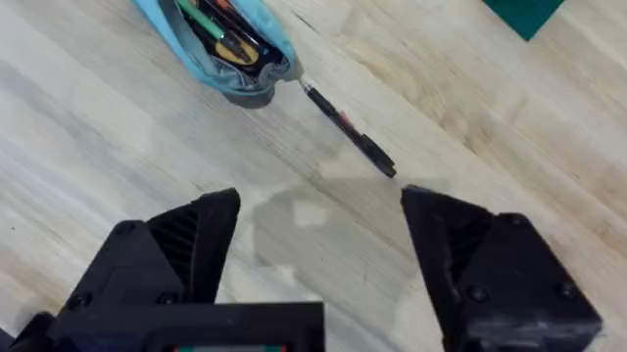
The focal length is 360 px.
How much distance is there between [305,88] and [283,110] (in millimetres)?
33

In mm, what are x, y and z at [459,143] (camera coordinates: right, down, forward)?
(155, -30, 391)

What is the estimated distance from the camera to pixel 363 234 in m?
0.386

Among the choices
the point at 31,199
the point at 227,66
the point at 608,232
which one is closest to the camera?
the point at 227,66

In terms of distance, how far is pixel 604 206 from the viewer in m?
0.397

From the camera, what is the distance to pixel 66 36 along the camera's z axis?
14.74 inches

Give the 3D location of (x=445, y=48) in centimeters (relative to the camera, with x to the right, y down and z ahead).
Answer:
(13.9, -13.4, 39.1)

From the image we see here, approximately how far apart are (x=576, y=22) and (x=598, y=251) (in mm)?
256

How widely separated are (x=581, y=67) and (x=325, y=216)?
1.077 feet

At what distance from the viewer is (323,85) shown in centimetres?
38.5

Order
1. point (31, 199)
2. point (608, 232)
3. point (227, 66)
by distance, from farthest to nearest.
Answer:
point (608, 232), point (31, 199), point (227, 66)

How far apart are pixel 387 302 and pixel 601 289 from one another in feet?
0.784

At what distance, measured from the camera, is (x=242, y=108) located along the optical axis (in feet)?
1.252

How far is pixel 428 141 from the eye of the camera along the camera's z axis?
39.0cm

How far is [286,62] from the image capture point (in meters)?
0.337

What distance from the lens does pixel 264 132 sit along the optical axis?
1.254ft

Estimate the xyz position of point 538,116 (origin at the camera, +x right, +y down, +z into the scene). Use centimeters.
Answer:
(24.3, -6.0, 39.5)

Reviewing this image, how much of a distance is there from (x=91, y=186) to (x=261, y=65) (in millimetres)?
218

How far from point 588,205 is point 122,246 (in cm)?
45.6

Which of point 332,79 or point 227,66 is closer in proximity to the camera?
point 227,66

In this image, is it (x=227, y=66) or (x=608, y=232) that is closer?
(x=227, y=66)

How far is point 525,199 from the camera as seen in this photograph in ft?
1.291

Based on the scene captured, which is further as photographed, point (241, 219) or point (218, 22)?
point (241, 219)
